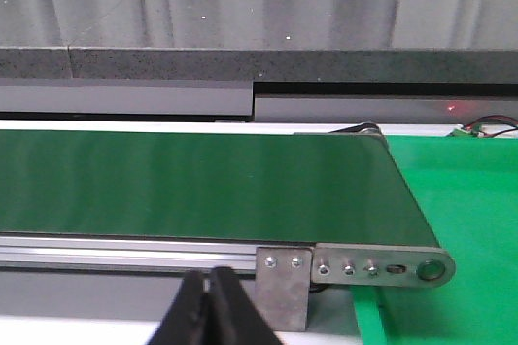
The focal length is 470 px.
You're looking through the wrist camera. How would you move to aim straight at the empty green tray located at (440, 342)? right: 145mm, down: 132mm
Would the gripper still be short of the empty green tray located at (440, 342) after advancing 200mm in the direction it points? no
